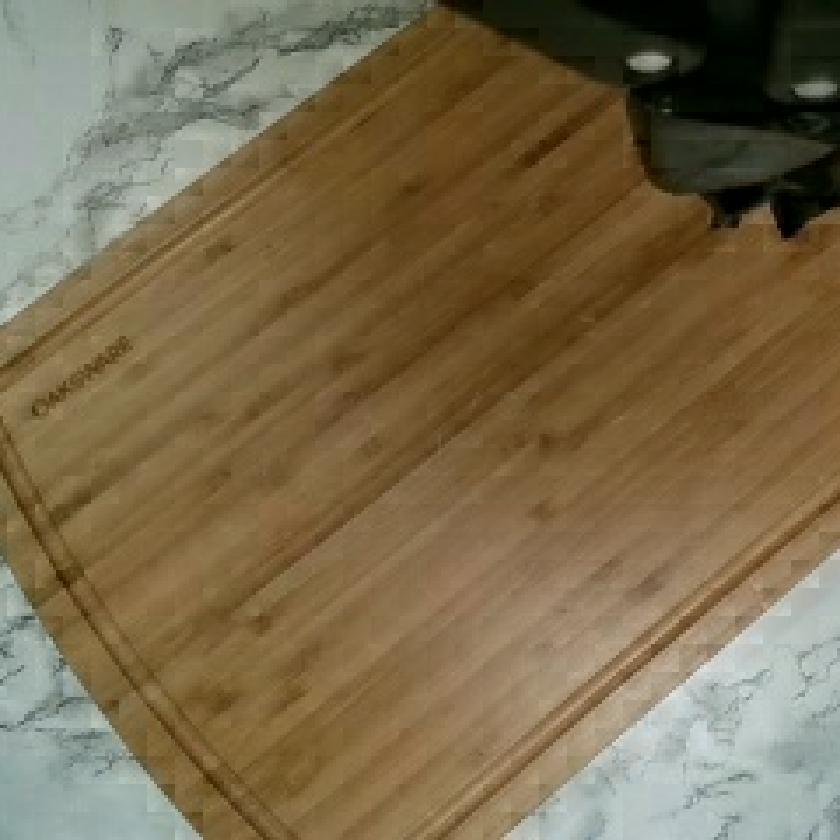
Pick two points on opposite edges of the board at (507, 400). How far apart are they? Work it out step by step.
True size ≈ 29.4 cm
Edges: (292, 113), (702, 659)
Size in pixels = sqrt((702 - 292)^2 + (659 - 113)^2) = 683 px
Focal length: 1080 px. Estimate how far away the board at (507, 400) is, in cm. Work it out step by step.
Distance from the camera = focal length * true size / size in pixels = 1080 * 29.4 / 683 = 46.5 cm
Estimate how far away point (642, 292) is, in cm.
46.0
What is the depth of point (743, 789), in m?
0.432
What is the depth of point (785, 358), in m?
0.453
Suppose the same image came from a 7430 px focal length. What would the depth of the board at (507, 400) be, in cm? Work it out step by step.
Distance from the camera = focal length * true size / size in pixels = 7430 * 29.4 / 683 = 319.8 cm
